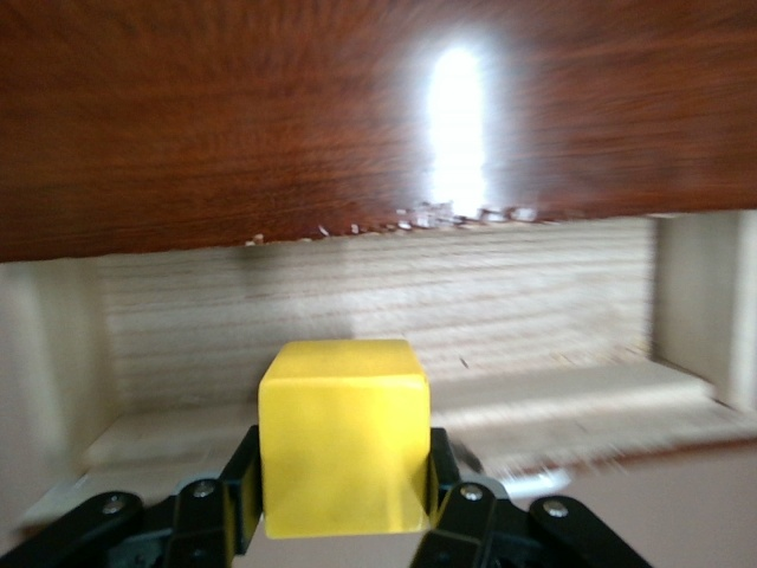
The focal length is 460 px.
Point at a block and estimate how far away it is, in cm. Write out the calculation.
Pixel: (344, 432)
Opposite edges: (259, 441), (429, 433)
Size in the image = √((429 - 259)² + (441 - 433)²) = 170 px
Physical size ≈ 5.0 cm
Depth = focal length · physical size / size in the image = 460 · 5.0 / 170 = 13.5 cm
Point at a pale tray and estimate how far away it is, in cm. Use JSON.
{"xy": [356, 308], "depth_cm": 24.3}
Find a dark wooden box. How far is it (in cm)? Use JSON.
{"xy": [297, 107], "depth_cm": 14.1}
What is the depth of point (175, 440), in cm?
21.1
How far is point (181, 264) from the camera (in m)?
0.23
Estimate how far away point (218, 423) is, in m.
0.22
